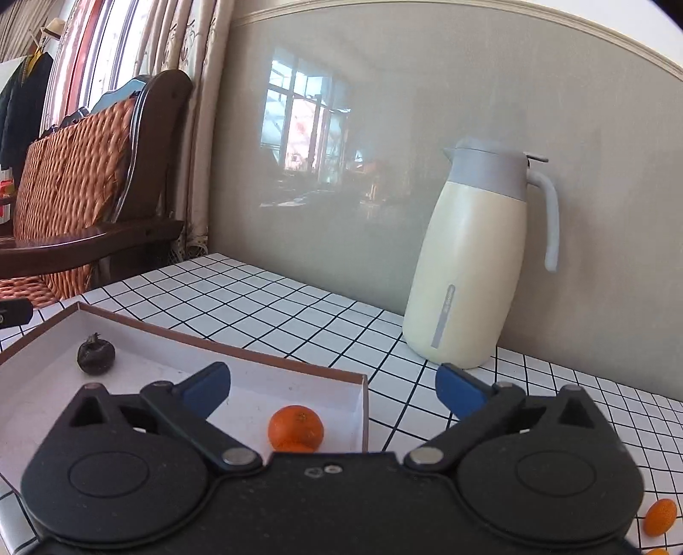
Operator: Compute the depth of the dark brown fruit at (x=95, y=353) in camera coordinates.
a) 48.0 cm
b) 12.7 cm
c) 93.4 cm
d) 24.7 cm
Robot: d
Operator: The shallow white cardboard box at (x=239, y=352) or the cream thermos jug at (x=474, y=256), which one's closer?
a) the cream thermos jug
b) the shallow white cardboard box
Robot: b
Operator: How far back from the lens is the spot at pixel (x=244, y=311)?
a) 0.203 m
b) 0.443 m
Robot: b
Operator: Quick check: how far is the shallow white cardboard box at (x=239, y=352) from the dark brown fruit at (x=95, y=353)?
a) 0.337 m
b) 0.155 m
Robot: b
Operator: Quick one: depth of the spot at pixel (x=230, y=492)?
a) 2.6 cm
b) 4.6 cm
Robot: b
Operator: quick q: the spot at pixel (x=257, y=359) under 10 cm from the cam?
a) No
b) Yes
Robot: a
